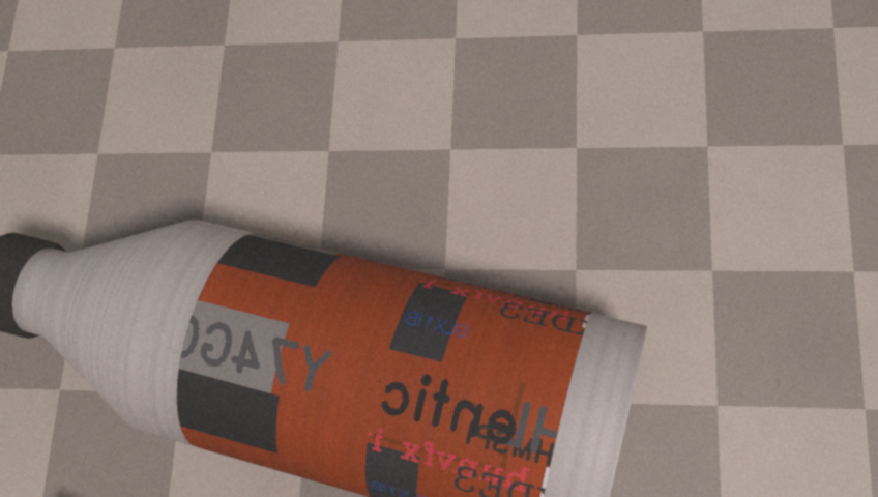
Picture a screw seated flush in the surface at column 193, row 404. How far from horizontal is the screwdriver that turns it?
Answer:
46 deg.
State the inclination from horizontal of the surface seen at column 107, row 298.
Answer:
26 deg.
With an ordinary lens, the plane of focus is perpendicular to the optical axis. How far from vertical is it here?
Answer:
71 deg.
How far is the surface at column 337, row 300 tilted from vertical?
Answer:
67 deg.
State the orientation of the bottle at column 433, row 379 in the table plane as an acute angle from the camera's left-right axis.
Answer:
16 deg.
